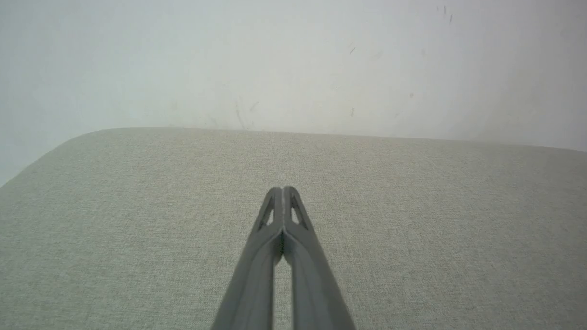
Along the camera's viewing axis, point (120,46) is 475 millimeters out.
The camera's distance to point (491,56) comes out to 495 millimeters.
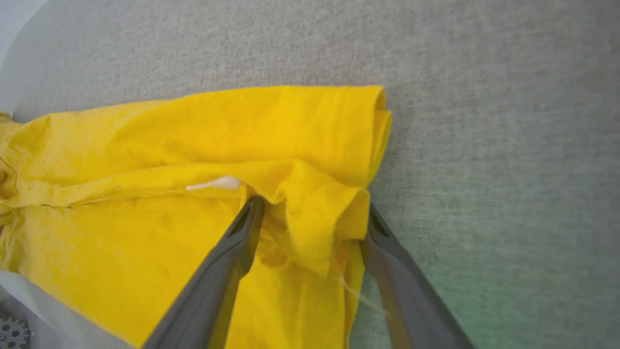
Along the camera's viewing axis, point (138,76) is 177 millimeters out.
The camera's distance to point (240,25) comes out to 132 millimeters.
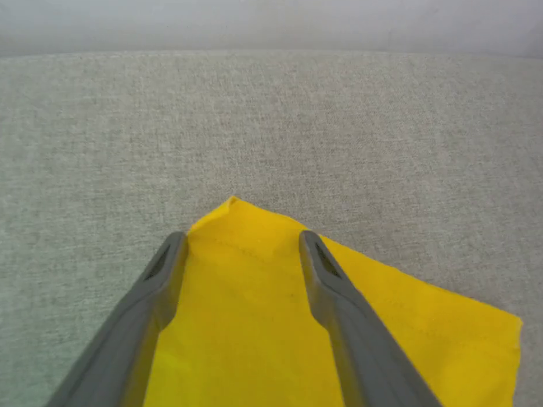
Along the camera's viewing axis, point (352,337) is 64 millimeters out.
The camera's distance to point (68,337) comes out to 82 millimeters.
